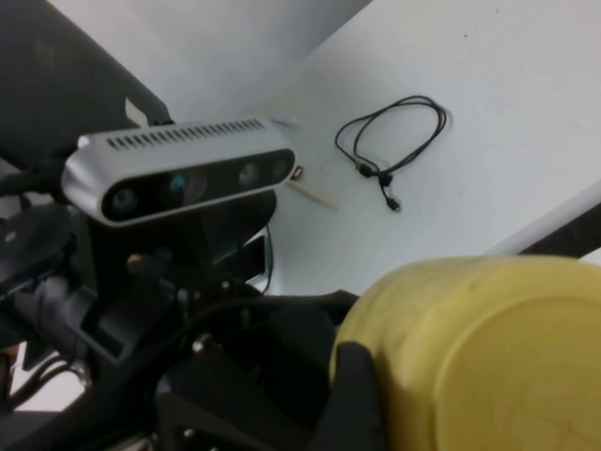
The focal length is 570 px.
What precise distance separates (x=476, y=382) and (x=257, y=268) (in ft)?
1.950

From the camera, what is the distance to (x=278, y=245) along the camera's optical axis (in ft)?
2.327

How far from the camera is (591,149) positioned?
21.19 inches

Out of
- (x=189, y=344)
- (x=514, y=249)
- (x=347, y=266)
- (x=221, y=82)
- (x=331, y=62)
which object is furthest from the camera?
(x=221, y=82)

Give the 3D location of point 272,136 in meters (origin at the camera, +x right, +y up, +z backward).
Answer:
(-0.010, 0.041, -0.228)

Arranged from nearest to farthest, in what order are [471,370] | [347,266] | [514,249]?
[471,370] → [514,249] → [347,266]

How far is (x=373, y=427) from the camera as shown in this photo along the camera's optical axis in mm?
84

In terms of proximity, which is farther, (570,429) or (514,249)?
(514,249)

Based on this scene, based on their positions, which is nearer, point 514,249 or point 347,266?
point 514,249

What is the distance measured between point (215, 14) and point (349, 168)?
0.319 meters

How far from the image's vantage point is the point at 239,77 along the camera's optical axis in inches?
35.20

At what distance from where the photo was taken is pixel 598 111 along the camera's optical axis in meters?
0.548

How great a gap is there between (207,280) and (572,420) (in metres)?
0.141

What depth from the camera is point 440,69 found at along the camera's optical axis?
0.676m

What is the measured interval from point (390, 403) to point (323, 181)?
617 millimetres

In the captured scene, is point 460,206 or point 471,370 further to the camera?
point 460,206

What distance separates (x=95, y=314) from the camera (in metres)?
0.211

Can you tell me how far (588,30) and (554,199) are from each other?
0.189m

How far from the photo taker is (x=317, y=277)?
2.148ft

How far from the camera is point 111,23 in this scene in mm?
793

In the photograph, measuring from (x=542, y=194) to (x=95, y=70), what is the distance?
1.718 feet

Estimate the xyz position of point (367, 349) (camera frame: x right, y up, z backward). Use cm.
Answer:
(1.4, -2.2, -11.2)

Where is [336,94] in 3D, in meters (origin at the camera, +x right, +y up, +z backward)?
(0.051, 0.192, -0.763)
